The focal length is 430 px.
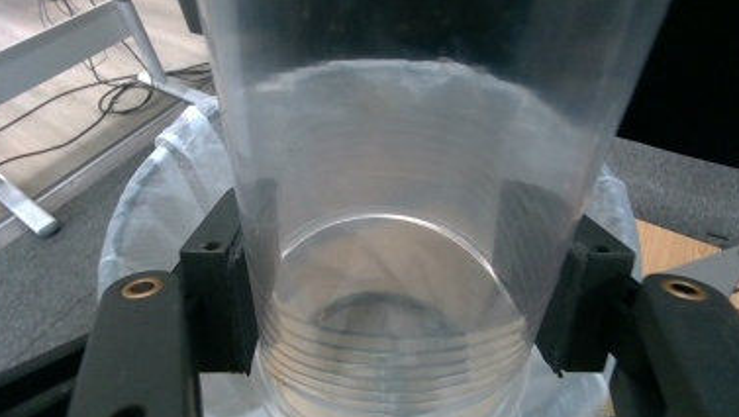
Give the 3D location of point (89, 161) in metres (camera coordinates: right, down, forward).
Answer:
(-1.062, -0.178, 1.585)

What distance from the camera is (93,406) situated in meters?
0.049

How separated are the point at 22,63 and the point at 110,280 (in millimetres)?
1745

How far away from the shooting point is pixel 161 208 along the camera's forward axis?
0.706 feet

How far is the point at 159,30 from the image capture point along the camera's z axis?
222.8 cm

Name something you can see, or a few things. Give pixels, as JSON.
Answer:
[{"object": "clear plastic cup", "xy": [416, 179]}]

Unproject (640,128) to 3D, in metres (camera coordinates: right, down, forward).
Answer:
(0.767, -0.227, 1.219)

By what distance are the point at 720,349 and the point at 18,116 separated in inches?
94.11

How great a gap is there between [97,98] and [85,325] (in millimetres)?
1165

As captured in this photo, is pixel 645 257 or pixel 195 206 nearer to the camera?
pixel 195 206

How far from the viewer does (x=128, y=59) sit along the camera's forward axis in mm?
2029

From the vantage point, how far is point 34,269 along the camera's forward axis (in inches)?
50.34

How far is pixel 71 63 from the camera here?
1554 millimetres

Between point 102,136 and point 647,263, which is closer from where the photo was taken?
point 647,263

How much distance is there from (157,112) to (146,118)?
2.08 inches

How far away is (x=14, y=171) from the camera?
1.581 metres

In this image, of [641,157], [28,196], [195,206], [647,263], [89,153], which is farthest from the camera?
[89,153]

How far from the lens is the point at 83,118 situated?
69.92 inches
